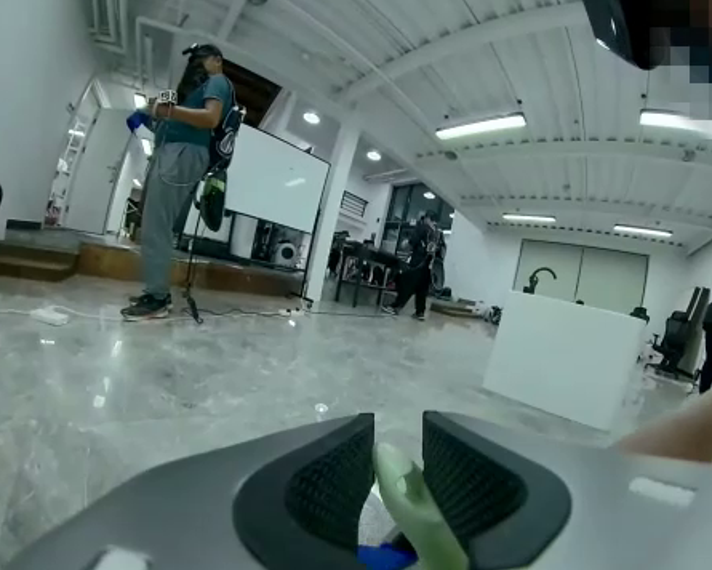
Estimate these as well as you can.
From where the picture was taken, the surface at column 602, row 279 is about 13 feet away.
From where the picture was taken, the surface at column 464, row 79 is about 7 feet away.
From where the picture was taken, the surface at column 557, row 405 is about 3 feet away.
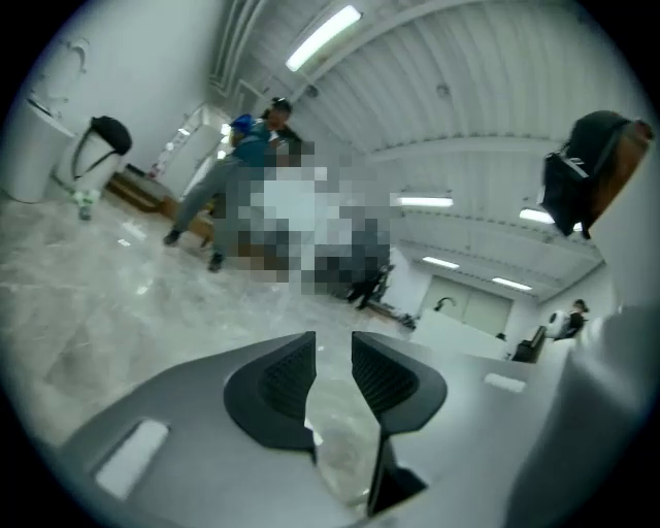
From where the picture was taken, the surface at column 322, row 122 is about 8 feet away.
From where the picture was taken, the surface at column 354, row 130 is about 7 feet away.
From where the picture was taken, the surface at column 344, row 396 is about 2 feet away.
